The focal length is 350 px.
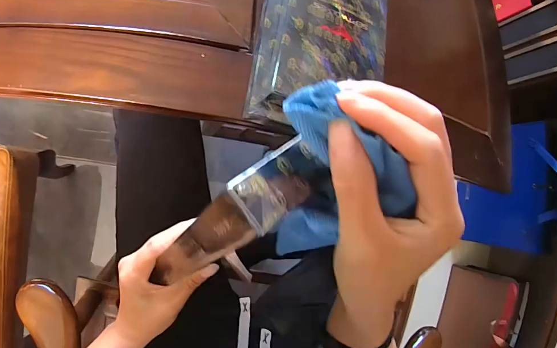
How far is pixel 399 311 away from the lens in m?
1.047

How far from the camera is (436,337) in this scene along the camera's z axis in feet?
1.577

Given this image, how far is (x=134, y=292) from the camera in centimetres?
27.9

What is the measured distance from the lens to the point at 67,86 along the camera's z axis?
0.875 ft

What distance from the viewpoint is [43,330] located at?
293 millimetres

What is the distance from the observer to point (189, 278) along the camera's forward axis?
0.294 metres

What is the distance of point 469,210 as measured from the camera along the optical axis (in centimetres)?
104.2

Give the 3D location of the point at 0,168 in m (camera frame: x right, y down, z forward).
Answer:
(-0.444, -0.014, 0.435)

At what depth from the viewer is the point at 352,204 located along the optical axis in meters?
0.161

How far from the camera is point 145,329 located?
0.942 ft
